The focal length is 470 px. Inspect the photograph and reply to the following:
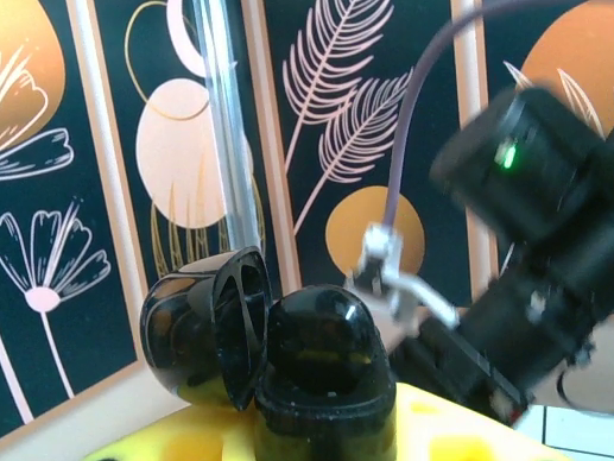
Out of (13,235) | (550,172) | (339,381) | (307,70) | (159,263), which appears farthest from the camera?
(307,70)

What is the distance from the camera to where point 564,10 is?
600mm

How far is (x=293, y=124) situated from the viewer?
82.0 centimetres

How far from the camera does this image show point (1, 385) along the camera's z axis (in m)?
0.53

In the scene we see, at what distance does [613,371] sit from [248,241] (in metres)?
0.63

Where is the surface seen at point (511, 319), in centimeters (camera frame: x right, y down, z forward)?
(10.7, 4.6, 24.2)

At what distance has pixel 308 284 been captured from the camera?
2.863ft

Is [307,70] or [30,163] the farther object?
[307,70]

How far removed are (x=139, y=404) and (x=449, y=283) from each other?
507 millimetres

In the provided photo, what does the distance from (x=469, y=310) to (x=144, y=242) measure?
1.835ft

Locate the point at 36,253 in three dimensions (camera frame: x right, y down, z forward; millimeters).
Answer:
(-324, 28, 567)

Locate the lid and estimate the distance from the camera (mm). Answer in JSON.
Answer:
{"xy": [198, 332], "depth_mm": 69}

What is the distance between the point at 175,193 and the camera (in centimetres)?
77.1

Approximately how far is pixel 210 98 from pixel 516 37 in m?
0.51

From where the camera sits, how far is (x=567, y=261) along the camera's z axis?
0.24 metres

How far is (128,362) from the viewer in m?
0.68

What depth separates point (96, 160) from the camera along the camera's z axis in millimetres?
645

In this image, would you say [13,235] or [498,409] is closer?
[498,409]
